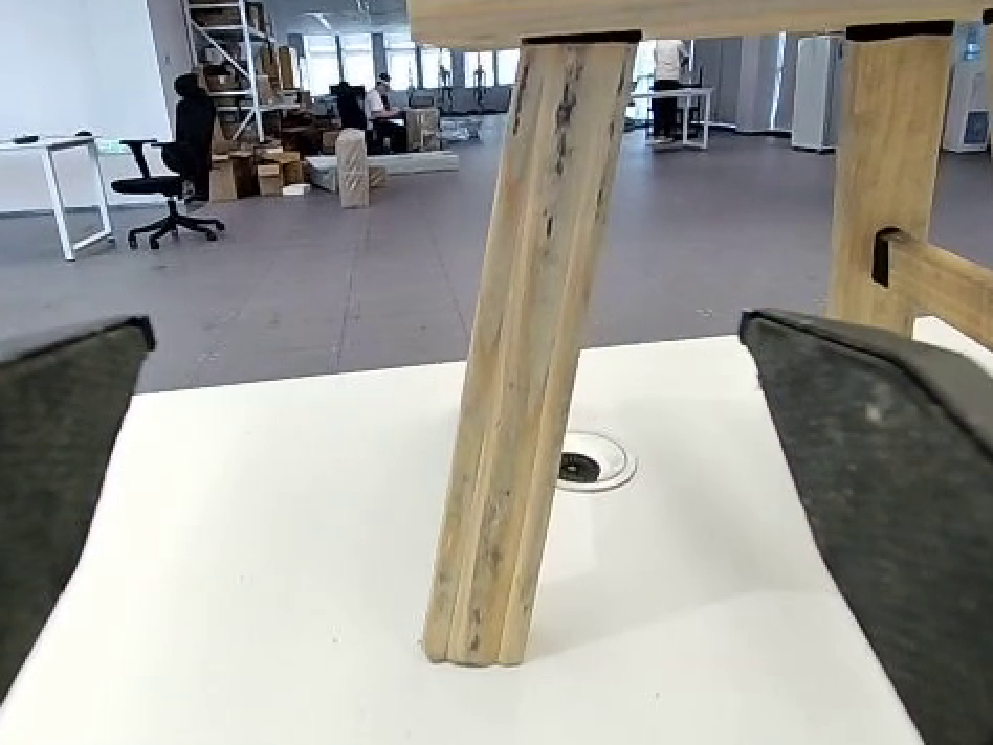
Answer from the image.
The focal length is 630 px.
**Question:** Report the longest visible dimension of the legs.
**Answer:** Approx. 211 millimeters.

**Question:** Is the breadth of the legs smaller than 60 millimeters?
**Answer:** Yes.

